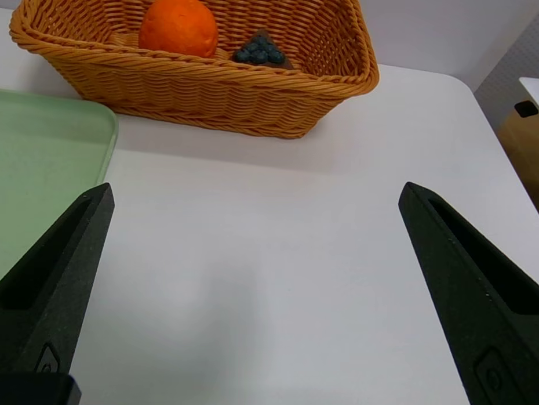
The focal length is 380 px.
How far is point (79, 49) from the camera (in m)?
0.28
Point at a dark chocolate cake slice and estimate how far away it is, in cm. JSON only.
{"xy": [262, 54], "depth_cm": 34.6}
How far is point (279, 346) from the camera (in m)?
0.25
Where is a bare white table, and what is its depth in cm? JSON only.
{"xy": [254, 261], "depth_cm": 28.9}
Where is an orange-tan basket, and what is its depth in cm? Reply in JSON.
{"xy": [197, 99], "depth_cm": 33.3}
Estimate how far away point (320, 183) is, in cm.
35.0
